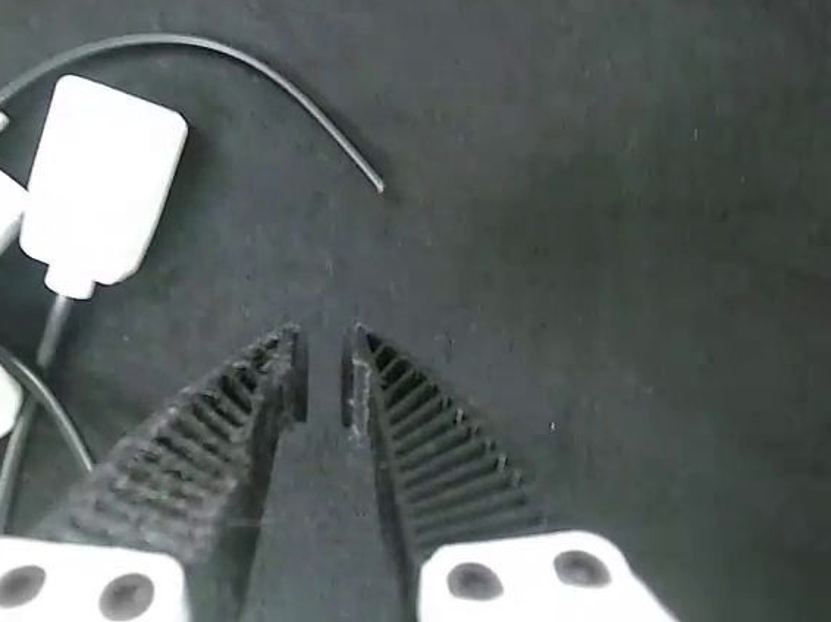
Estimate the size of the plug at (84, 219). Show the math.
True size ≈ 5.6 cm
Opposite edges: (60, 294), (127, 94)
Apparent size = √((127 - 60)² + (294 - 94)²) = 211 px
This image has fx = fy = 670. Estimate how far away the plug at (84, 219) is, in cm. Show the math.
Distance = focal length · true size / apparent size = 670 · 5.6 / 211 = 17.8 cm
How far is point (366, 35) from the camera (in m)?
0.185
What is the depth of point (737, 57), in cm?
18.1
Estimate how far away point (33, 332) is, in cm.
19.4
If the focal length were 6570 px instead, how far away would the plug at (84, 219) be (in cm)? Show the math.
Distance = focal length · true size / apparent size = 6570 · 5.6 / 211 = 174.4 cm
